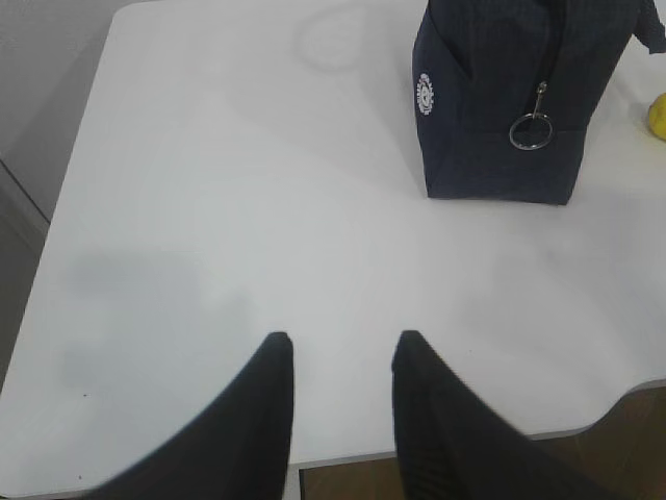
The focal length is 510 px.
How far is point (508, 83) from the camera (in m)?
0.358
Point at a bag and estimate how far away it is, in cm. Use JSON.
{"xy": [500, 104], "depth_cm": 37.0}
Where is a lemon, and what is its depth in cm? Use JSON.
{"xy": [658, 116], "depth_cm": 47.0}
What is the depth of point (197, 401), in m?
0.360
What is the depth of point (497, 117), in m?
0.377
